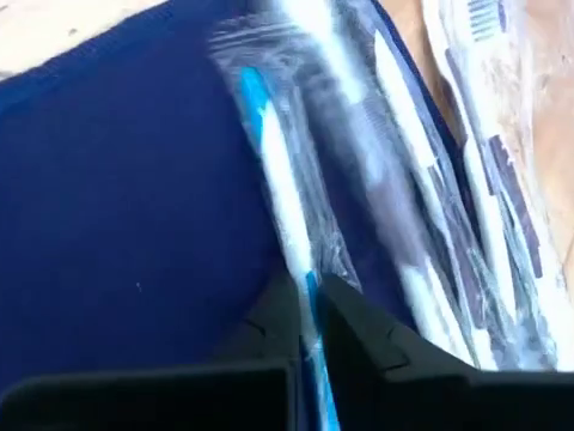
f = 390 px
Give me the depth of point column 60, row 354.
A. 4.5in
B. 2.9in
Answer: B
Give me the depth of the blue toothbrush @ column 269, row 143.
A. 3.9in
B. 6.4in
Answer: A
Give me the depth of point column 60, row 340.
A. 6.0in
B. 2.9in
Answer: B
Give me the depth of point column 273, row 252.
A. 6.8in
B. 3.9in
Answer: B
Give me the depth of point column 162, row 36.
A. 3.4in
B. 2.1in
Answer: A
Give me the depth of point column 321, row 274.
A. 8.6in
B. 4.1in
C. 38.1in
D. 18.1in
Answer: B
